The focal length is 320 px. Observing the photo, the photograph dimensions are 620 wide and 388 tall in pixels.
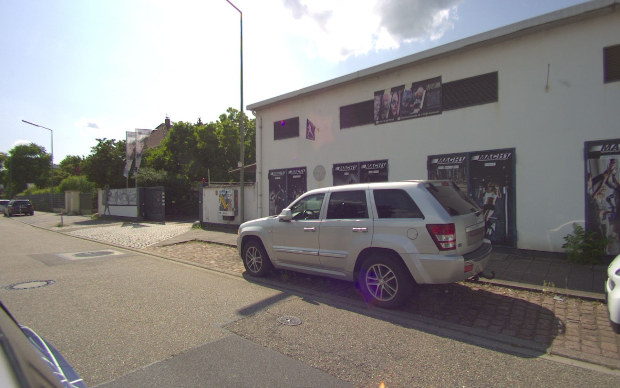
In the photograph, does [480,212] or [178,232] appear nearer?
[480,212]

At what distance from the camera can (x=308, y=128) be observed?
34.4ft

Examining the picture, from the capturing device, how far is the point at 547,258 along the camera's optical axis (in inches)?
250

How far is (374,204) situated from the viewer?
4.52 meters

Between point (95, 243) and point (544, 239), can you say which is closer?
point (544, 239)

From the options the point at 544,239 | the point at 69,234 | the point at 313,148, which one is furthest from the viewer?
the point at 69,234

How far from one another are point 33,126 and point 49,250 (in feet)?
99.0

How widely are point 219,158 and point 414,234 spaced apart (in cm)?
2030

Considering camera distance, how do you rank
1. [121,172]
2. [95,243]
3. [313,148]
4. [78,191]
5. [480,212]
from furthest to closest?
[78,191]
[121,172]
[95,243]
[313,148]
[480,212]

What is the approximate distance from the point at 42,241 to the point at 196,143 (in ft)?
39.4

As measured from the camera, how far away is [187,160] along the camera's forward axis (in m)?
22.1

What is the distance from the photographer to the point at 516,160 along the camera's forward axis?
22.1 ft

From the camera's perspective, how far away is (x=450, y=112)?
755cm

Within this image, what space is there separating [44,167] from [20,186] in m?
4.68

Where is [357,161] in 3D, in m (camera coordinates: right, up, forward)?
(1.50, 0.88, 9.25)

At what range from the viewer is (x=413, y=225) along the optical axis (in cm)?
407

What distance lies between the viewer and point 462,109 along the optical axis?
7.38 m

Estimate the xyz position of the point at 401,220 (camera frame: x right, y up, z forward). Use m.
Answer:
(1.26, -0.36, 4.23)

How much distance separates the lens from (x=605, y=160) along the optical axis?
228 inches

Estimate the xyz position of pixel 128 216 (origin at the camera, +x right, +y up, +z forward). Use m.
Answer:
(-11.22, -1.45, 20.43)

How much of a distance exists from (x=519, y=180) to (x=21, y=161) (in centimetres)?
7490

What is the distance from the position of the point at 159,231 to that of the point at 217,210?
9.43 ft

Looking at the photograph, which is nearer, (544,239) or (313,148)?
(544,239)
